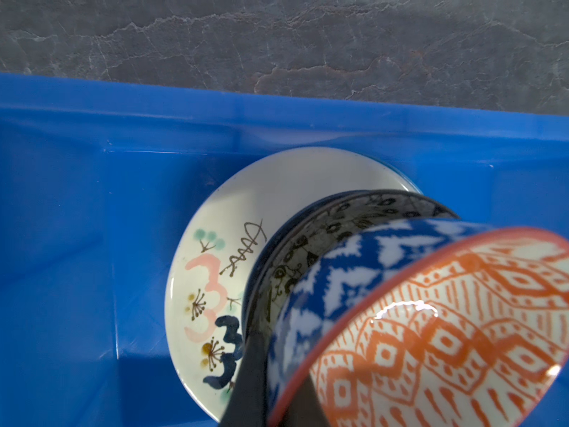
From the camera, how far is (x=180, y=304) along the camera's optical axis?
0.151 m

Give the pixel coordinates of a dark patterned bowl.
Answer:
[339, 221]

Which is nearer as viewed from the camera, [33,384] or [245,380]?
[245,380]

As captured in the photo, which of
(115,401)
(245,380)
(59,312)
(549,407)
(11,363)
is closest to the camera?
(245,380)

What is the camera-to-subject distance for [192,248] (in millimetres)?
148

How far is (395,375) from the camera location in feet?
0.407

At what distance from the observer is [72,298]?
0.432 feet

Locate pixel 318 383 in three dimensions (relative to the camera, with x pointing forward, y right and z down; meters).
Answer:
(0.118, 0.016, 0.076)

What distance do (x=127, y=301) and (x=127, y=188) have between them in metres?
0.083

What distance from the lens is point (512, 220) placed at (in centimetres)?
22.6

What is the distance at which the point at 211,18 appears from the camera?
174 millimetres

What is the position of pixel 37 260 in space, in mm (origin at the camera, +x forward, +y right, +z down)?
(108, -119, 21)

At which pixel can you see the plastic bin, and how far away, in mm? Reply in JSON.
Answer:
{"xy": [33, 185], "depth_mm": 104}

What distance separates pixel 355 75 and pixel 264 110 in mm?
144

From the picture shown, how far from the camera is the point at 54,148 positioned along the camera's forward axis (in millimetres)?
116

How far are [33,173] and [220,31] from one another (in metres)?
0.150

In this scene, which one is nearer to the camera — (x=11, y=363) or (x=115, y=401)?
(x=11, y=363)

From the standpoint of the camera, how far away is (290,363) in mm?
62

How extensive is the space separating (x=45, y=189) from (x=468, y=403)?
221mm
